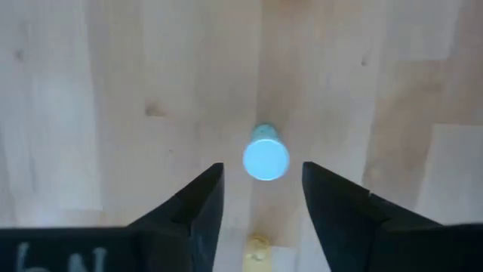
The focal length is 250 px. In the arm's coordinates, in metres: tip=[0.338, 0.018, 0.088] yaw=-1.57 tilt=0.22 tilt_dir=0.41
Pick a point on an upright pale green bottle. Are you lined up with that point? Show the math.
Upright pale green bottle: at (266, 157)
Where the gripper would land: (263, 157)
Error right in the picture ≈ 0.001 m
Error up in the picture ≈ 0.000 m
Picture right, in the arm's axes = (cos(yaw), sin(yaw)) = (cos(-1.57), sin(-1.57)) = (0.001, -1.000)
Picture up, in the arm's axes = (-sin(yaw), cos(yaw)) = (1.000, 0.001)
Move = error right × picture right + error up × picture up = 0.001 × (0.001, -1.000) + 0.000 × (1.000, 0.001) = (0.000, -0.001) m
Target = tip + move = (0.338, 0.018) + (0.000, -0.001) = (0.338, 0.017) m
Distance to move = √(0.000² + (-0.001)²) = 0.001 m
Lined up (within 0.02 m)? 0.001 < 0.02, so yes
